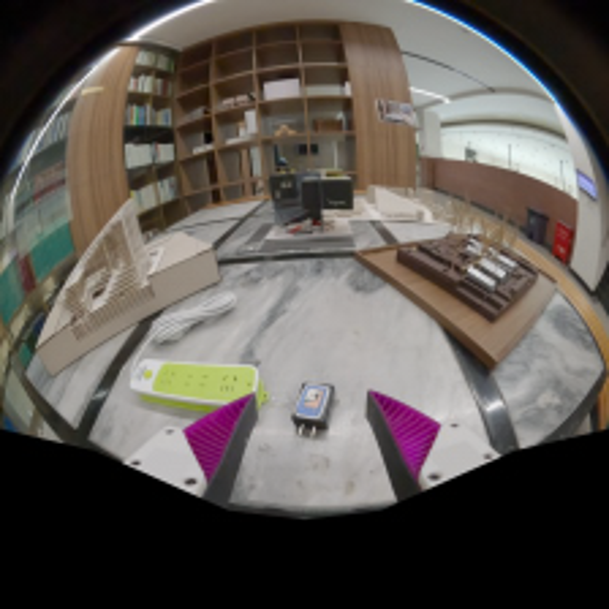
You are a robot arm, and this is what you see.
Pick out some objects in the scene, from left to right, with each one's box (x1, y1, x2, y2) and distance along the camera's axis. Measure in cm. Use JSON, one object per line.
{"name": "green white power strip", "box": [130, 359, 269, 413], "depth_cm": 26.1}
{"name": "white coiled cable", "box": [130, 291, 237, 378], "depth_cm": 36.8}
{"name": "black power adapter", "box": [291, 383, 334, 438], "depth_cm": 22.6}
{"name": "wooden board", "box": [356, 245, 555, 367], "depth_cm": 29.7}
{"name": "white architectural model", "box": [367, 185, 432, 223], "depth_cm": 102.4}
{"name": "brown architectural model", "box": [397, 234, 538, 321], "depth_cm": 38.9}

